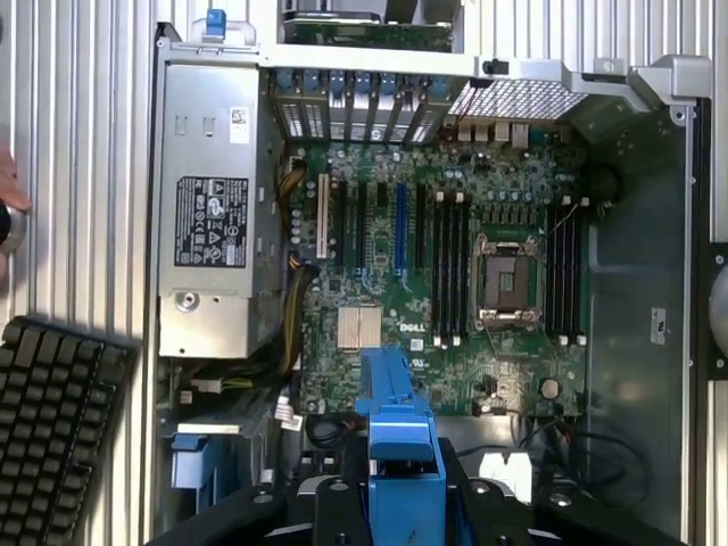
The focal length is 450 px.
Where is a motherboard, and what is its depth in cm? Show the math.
Position in the image: (446, 249)
Opposite edges: (436, 412), (439, 145)
Apparent size = sqrt((439 - 436)**2 + (412 - 145)**2) = 267 px
True size ~ 28.6 cm
Depth = focal length * true size / apparent size = 450 * 28.6 / 267 = 48.2 cm
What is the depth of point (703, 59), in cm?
34.2
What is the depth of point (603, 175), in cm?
45.6
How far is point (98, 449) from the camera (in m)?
0.451
